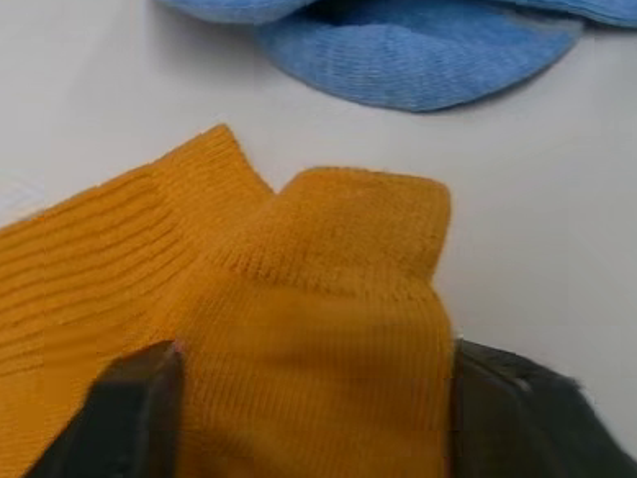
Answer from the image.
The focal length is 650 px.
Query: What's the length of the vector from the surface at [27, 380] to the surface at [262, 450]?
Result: The straight-line distance between the surface at [27, 380] and the surface at [262, 450] is 4.9 centimetres.
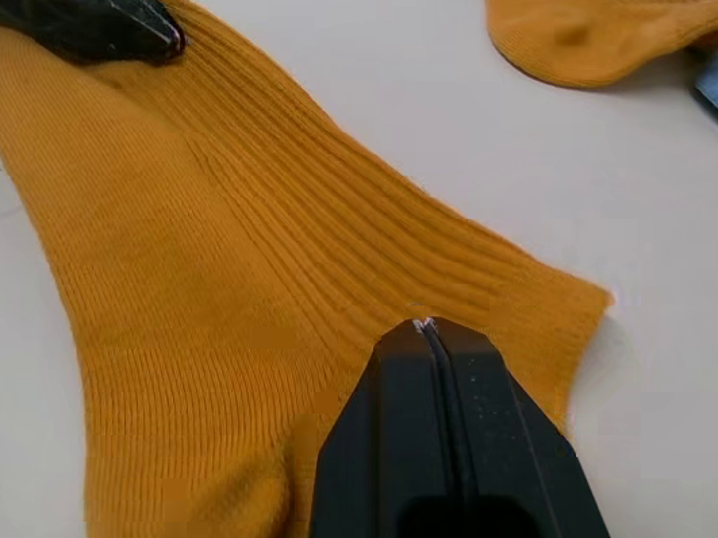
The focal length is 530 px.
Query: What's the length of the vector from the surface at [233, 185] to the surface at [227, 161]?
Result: The straight-line distance between the surface at [233, 185] and the surface at [227, 161] is 1.0 centimetres.
